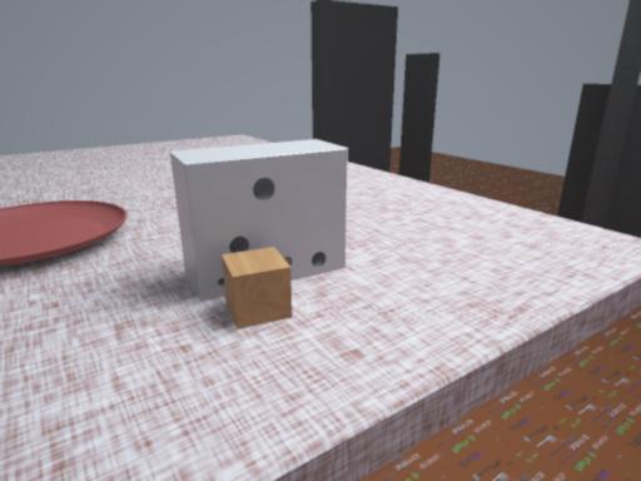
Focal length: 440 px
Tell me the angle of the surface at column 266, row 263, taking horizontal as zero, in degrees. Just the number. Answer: 0
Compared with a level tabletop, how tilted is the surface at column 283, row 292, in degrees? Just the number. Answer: 90
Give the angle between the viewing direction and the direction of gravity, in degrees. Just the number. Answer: 69
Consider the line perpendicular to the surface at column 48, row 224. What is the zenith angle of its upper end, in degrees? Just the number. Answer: 0
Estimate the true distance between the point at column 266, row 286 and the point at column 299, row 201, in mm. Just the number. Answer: 66
